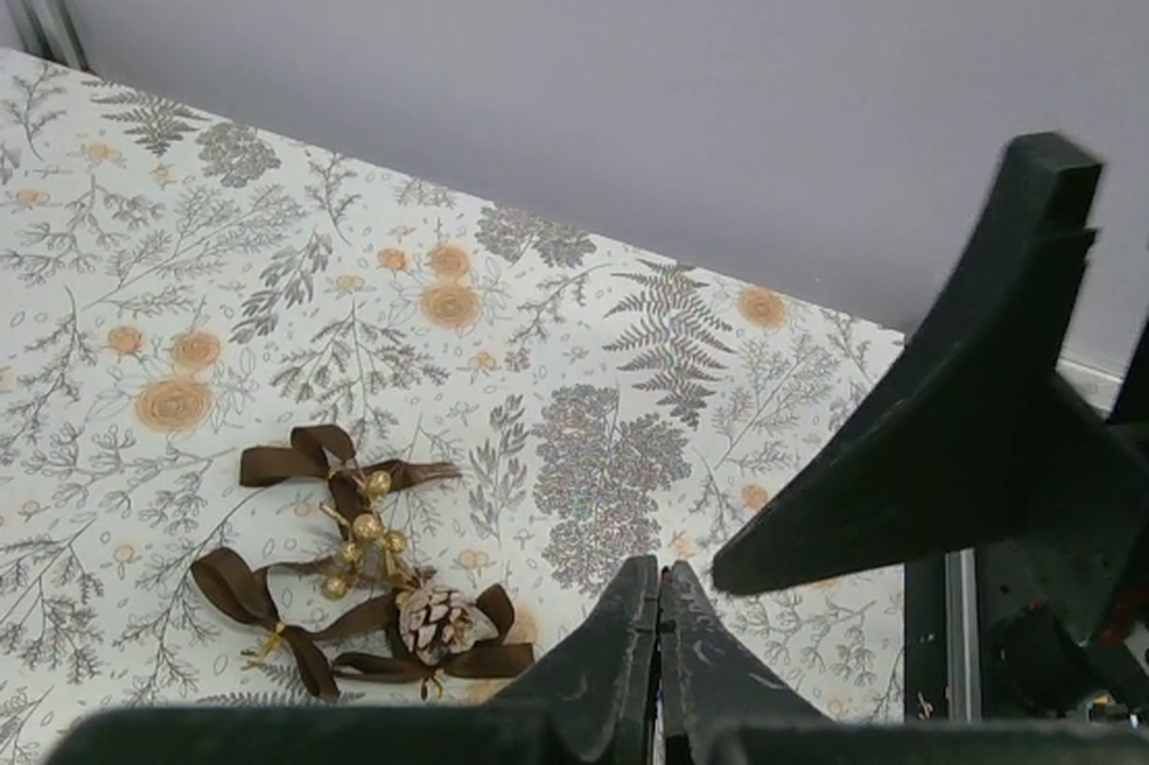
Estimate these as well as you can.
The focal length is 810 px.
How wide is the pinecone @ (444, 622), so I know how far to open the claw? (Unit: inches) 1.6 inches.
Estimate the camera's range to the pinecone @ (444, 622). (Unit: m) 0.413 meters.
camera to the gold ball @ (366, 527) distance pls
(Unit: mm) 425 millimeters.
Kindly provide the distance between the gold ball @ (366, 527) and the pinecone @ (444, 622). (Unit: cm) 6.7 centimeters.
